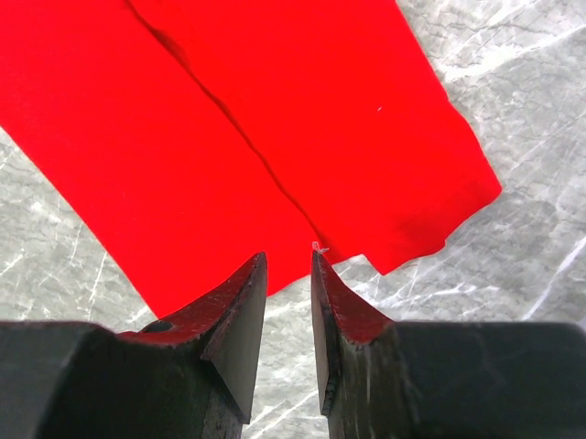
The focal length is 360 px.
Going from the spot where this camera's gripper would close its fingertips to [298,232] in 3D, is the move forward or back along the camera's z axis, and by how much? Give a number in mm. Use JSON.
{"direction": "forward", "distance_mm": 92}

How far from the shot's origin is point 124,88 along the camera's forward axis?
0.219 m

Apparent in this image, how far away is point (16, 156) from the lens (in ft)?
0.803

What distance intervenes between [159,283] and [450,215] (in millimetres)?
206

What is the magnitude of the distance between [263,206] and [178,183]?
2.29 inches

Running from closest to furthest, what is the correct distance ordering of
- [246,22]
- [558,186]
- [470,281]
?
1. [246,22]
2. [558,186]
3. [470,281]

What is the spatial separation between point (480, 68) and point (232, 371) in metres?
0.208

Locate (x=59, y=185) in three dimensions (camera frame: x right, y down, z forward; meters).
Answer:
(-0.165, -0.022, 0.244)

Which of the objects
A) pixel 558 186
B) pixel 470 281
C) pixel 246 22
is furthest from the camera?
pixel 470 281

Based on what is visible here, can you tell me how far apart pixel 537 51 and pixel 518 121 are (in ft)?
0.124

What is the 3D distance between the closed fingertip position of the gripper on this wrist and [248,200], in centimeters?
9.6

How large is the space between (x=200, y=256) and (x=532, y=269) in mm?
225

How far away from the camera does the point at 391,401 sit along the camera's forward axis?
1.37 inches

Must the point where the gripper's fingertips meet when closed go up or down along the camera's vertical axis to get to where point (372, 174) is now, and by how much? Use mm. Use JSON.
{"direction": "up", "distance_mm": 46}

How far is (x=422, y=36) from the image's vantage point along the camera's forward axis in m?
0.201

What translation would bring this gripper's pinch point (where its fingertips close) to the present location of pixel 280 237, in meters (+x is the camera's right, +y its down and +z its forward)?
(-0.008, -0.005, 0.094)

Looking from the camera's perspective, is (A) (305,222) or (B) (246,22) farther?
(A) (305,222)

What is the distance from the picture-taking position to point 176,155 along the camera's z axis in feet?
0.757

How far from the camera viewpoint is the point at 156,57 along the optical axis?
0.694 feet

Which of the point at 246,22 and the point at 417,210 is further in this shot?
the point at 417,210

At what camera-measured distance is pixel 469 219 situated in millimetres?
232

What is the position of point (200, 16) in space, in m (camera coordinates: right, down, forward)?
(-0.056, -0.113, 0.200)

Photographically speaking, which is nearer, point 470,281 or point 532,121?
point 532,121

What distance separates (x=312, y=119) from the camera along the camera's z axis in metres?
0.217

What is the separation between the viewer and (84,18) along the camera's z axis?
0.208 m

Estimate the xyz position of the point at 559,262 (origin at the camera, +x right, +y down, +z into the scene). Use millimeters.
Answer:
(172, 30, 236)

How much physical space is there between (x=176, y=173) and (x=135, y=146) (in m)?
0.030
